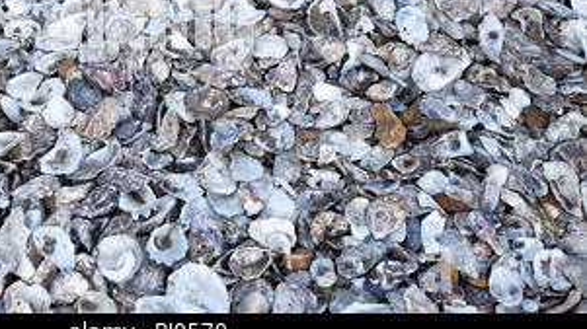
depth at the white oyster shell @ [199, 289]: 4.2 feet.
